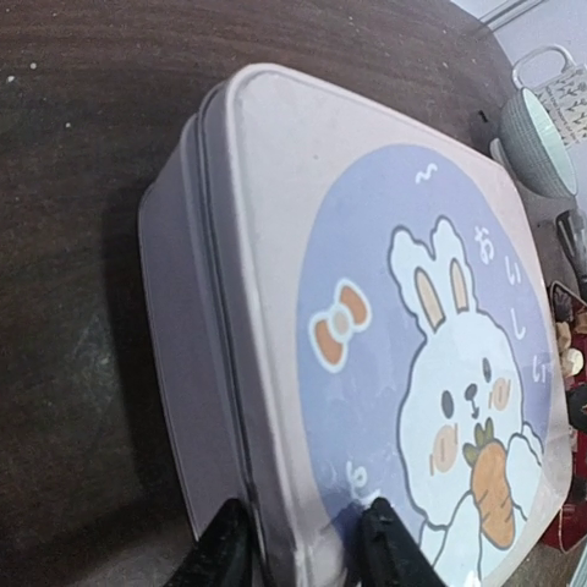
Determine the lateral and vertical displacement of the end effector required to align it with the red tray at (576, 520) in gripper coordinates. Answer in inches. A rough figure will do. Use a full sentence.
To line the gripper up with the red tray at (576, 520) in its own frame, it should move 10 in right and 9 in down.
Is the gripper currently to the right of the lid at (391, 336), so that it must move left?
Nope
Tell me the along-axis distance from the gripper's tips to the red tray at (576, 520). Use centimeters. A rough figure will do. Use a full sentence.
The axial distance from the jaws to the red tray at (576, 520) is 13 cm.
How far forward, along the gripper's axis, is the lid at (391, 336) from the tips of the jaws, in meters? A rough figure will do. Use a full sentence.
Counting only the direction the gripper points, the lid at (391, 336) is ahead of the jaw tips by 0.03 m.
